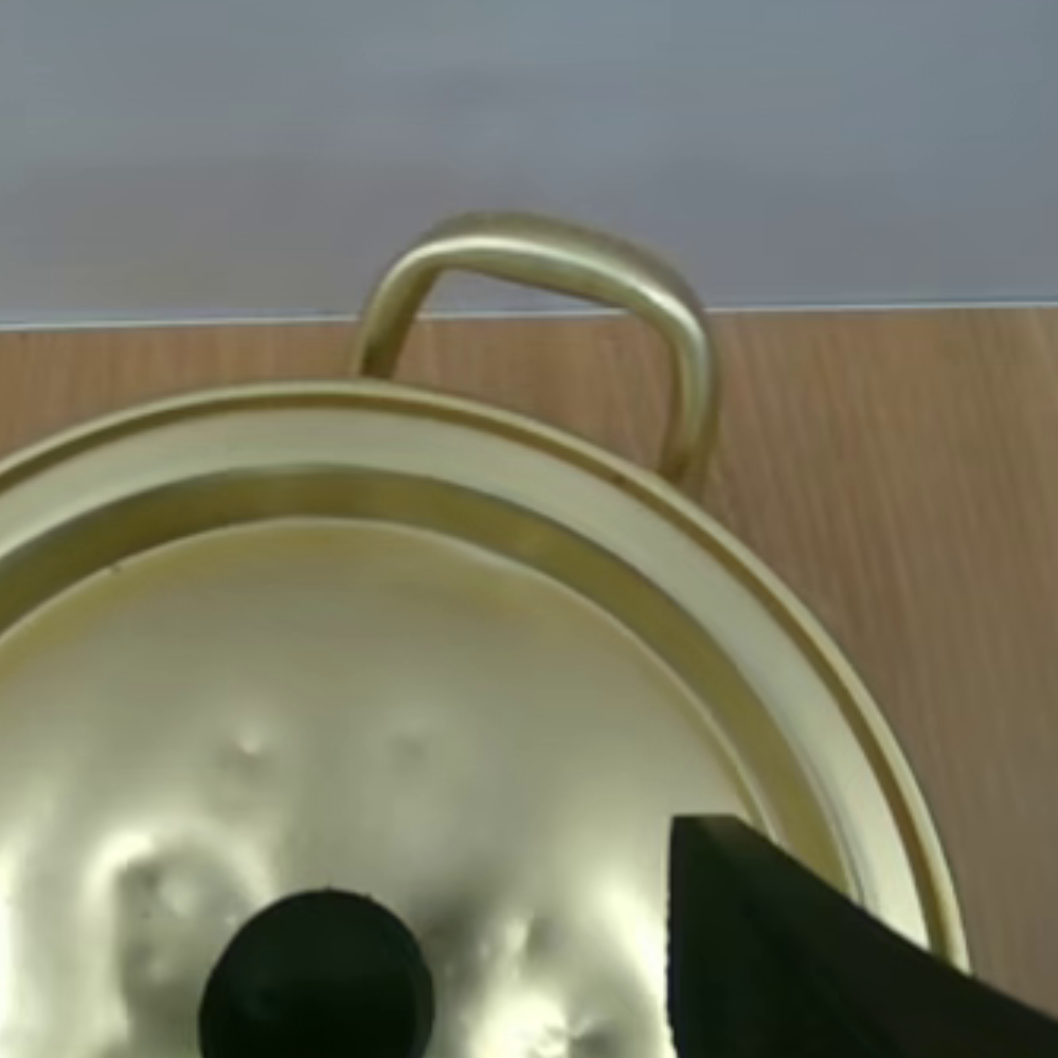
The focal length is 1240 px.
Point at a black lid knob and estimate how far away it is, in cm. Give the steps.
Location: (322, 1008)
Edges: (198, 1013), (433, 1013)
Span in the image = 433 - 198 = 235 px
True span ≈ 2.8 cm
Distance from the camera = focal length · true span / span in the image = 1240 · 2.8 / 235 = 14.8 cm
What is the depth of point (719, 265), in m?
0.25
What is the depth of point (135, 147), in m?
0.20
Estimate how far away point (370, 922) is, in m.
0.15
